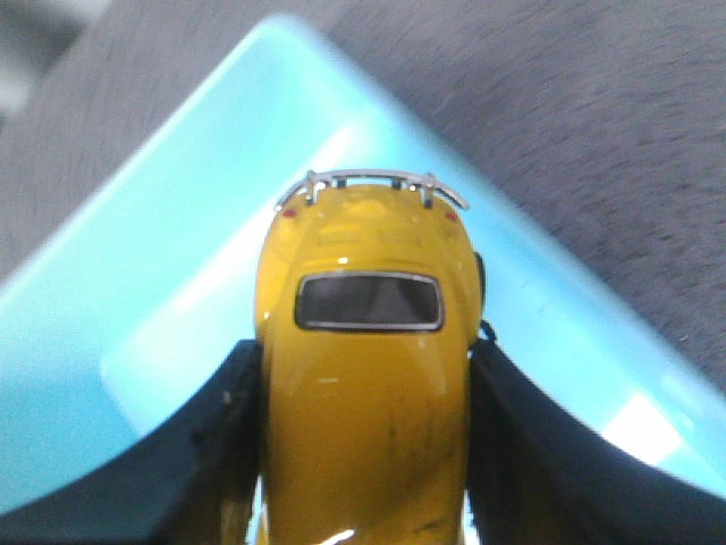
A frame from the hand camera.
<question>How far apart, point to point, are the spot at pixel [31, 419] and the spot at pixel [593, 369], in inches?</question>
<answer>Roughly 10.6 in in a straight line.</answer>
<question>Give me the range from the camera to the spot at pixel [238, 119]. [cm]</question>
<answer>The camera is 23.7 cm from the spot at pixel [238, 119].</answer>
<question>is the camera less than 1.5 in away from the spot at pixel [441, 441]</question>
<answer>No</answer>
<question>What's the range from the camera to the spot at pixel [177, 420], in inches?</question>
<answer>Close to 3.3 in.</answer>
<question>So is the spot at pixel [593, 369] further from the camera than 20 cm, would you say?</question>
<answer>Yes</answer>
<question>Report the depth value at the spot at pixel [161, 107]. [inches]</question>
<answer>It's 13.7 in away.</answer>
